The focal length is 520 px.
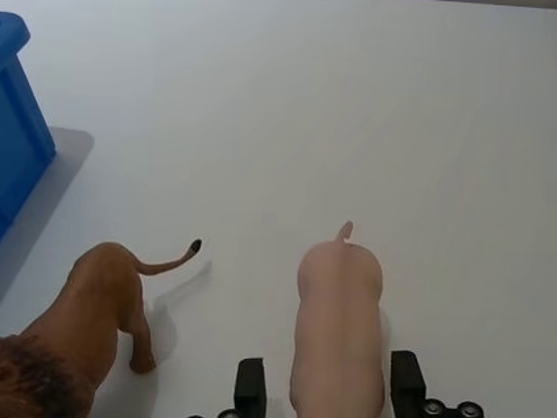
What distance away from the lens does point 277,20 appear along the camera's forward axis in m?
0.396

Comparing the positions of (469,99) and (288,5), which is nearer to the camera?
(469,99)

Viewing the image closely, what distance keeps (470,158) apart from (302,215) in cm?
9.9

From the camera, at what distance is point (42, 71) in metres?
0.357

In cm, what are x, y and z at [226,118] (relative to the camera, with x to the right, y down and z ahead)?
(-3.0, -5.3, 31.2)

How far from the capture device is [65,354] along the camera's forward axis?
5.79 inches

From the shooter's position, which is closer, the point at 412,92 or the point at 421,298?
the point at 421,298

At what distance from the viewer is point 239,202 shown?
10.26 inches

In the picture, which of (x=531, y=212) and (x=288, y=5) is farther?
(x=288, y=5)

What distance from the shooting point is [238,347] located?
203mm

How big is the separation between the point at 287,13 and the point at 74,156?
0.200m

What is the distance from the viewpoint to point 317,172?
27.4 centimetres

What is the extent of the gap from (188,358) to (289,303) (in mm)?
46

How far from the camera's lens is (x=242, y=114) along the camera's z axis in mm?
313

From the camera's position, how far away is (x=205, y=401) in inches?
7.37

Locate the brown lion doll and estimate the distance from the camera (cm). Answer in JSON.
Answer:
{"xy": [40, 380], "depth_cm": 13.3}

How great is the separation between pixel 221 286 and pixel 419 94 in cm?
18.0

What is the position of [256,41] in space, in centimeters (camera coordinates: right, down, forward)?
(-1.5, -11.7, 37.4)
